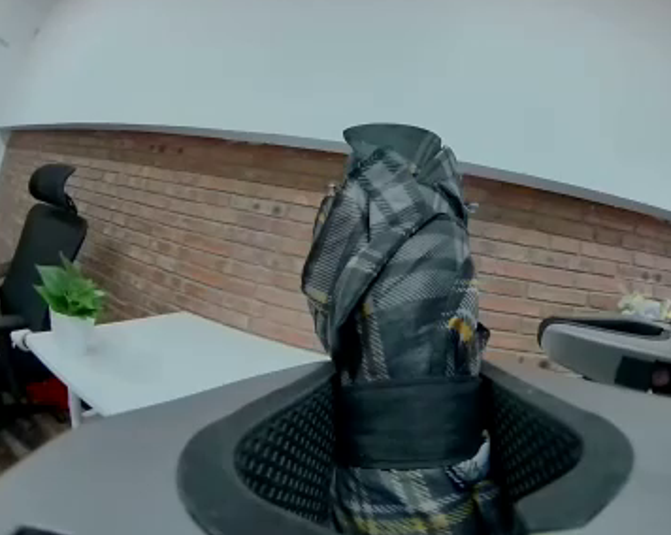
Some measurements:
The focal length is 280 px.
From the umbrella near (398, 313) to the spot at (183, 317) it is 122.8 cm.
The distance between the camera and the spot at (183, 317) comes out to 113.4 cm.
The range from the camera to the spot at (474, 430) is 9.3 cm.
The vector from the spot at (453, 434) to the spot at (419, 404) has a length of 1.9 cm.
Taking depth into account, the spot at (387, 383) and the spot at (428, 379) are 1.4 cm apart.
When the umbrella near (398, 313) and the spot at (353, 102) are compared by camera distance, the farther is the spot at (353, 102).
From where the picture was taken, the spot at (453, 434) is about 9.1 cm away.
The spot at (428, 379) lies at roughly 9.2 cm from the camera.
